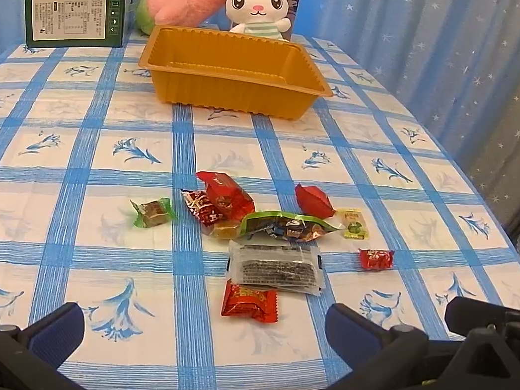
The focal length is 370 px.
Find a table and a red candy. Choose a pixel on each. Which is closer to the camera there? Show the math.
Table: pixel (26, 210), depth ≈ 34.9 cm
Red candy: pixel (249, 301), depth ≈ 28.8 cm
Compare the depths: 28.8 < 34.9
Closer to the camera: red candy
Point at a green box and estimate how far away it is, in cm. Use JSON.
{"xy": [78, 12], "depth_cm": 60.6}
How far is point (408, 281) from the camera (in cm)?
34.5
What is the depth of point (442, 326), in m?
0.306
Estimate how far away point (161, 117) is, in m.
0.500
